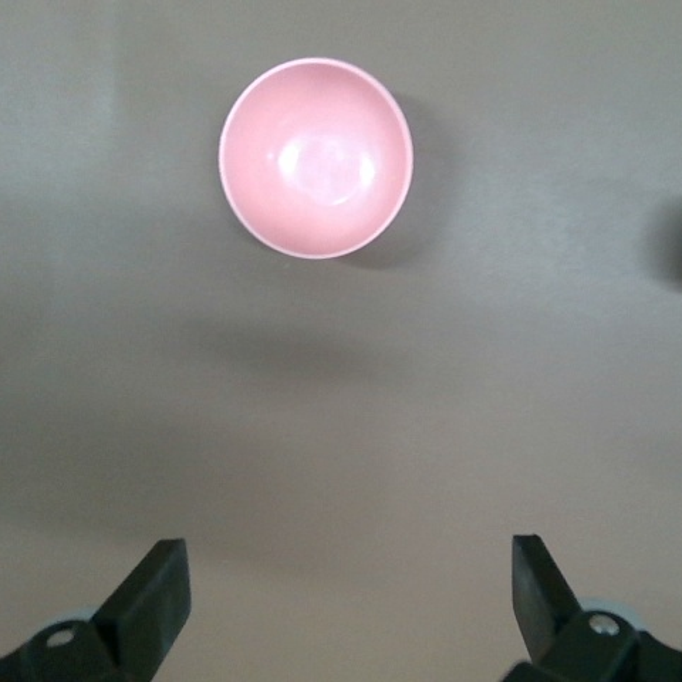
Operator: I want to know how far the pink plate is from the camera. Roughly is fine.
Robot: 427 millimeters or so.
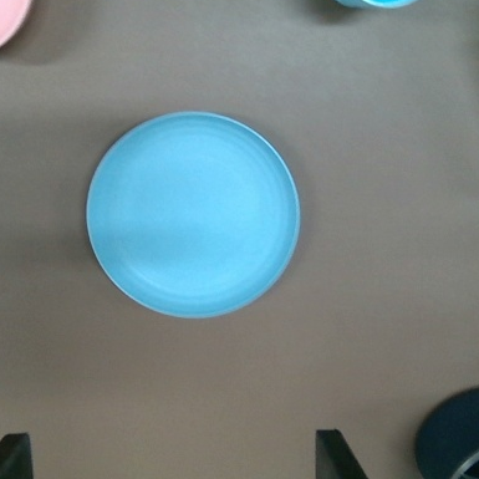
Operator: I want to know how far the blue plate is from the camera. Roughly is fine.
Robot: 476 millimeters or so.
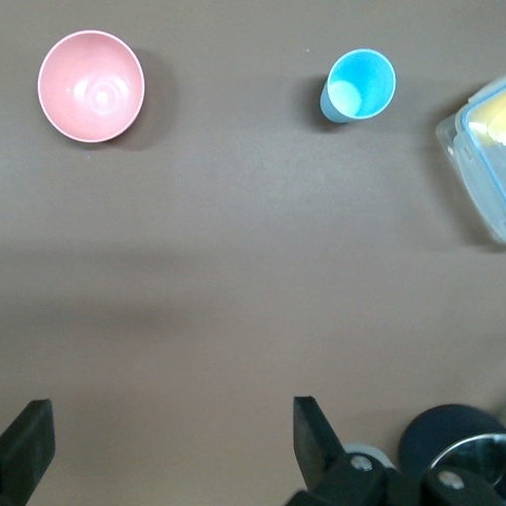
Operator: I want to know how far the pink plate is from the camera. Roughly is fine.
Robot: 548 millimeters or so.
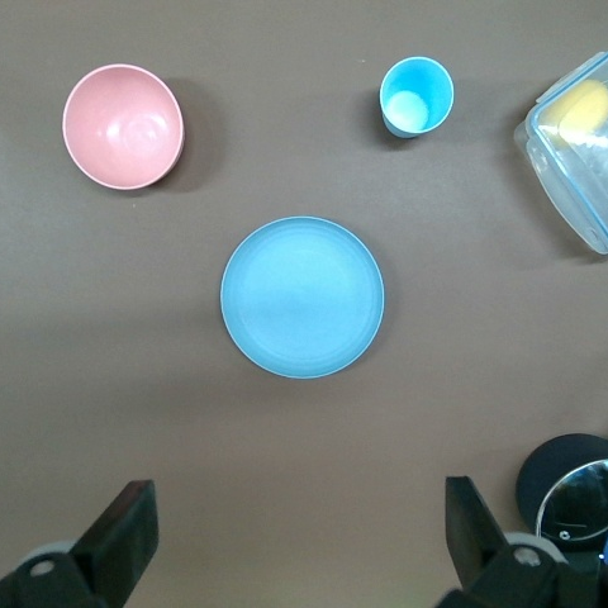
Operator: I want to know how far the pink plate @ (122,123) is from the camera. Roughly is fine.
Robot: 586 millimeters or so.
